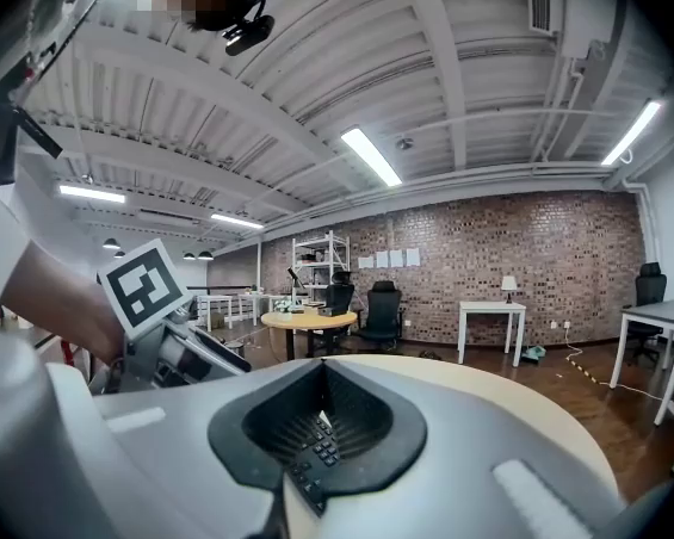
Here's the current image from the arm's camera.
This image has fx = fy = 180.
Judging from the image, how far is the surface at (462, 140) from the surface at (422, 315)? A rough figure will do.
251 centimetres

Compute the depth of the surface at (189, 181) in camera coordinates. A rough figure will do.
206 centimetres

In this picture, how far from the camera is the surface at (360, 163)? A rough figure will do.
263 centimetres

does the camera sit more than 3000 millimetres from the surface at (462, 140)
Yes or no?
no

